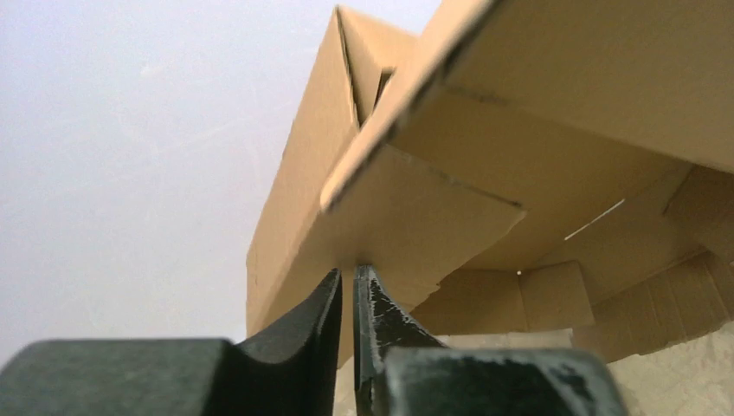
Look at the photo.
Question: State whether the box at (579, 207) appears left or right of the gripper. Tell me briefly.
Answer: From what I can see, right.

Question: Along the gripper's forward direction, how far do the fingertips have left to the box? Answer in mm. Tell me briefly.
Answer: 94 mm more.

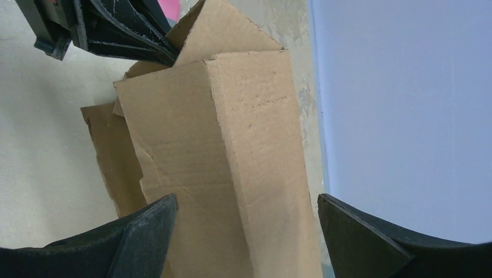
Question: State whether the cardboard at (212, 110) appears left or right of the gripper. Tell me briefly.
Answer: From what I can see, left.

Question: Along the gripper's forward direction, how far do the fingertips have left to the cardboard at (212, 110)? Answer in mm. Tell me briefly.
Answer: 8 mm more.

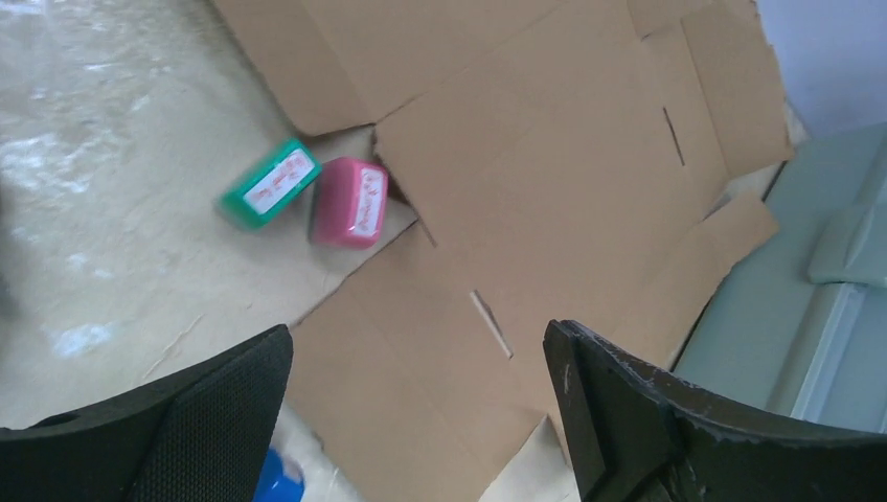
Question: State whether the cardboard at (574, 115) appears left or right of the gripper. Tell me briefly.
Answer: From what I can see, right.

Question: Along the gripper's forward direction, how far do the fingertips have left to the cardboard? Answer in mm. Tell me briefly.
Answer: 223 mm more.

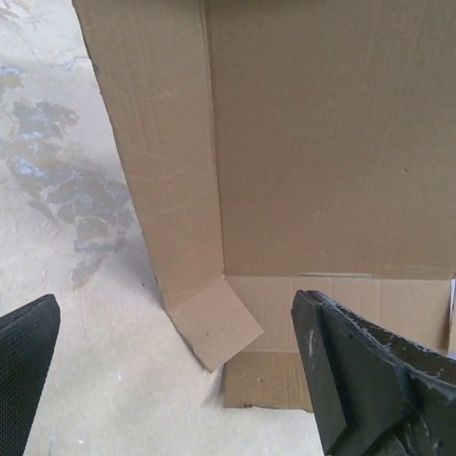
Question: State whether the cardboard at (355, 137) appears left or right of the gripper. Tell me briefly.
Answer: From what I can see, right.

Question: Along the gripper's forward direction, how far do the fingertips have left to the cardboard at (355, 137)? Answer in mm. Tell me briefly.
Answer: 121 mm more.

